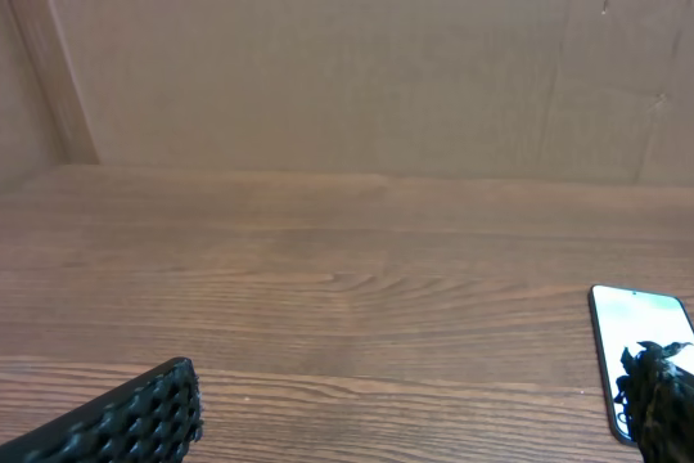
1. What's the forward offset of the phone from the fingertips along the tool axis, in cm?
21.1 cm
2. how much to nudge the hand left or right for the phone
Answer in cm.
19.7 cm to the right
